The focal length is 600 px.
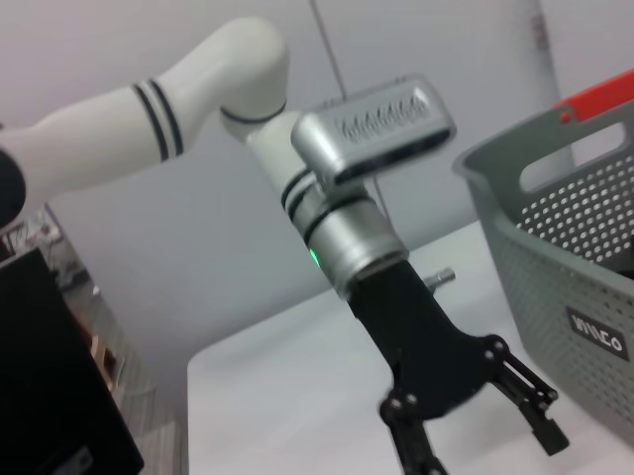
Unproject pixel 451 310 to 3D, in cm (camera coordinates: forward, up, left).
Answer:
(65.4, -7.6, -14.0)

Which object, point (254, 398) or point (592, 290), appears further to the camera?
point (254, 398)

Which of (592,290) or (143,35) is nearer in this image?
(592,290)

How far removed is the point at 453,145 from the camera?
816mm

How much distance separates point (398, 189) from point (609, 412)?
1.501 feet

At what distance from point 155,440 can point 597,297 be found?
1877 mm

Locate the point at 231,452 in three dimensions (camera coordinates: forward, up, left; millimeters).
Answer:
(589, -207, 89)

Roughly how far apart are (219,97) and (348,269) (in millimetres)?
177

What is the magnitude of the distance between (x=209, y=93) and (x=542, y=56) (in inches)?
20.12

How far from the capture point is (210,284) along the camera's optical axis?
81.1 centimetres

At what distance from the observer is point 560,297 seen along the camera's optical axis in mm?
411

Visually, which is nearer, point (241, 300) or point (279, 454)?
point (279, 454)

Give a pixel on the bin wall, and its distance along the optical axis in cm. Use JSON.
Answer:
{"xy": [583, 287], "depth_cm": 37.2}

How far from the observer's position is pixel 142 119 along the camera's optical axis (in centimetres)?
44.5

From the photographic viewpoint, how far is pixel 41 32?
2.196 feet

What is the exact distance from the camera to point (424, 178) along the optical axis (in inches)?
32.49

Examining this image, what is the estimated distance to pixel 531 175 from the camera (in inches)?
33.60

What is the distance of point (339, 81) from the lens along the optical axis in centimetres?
75.6
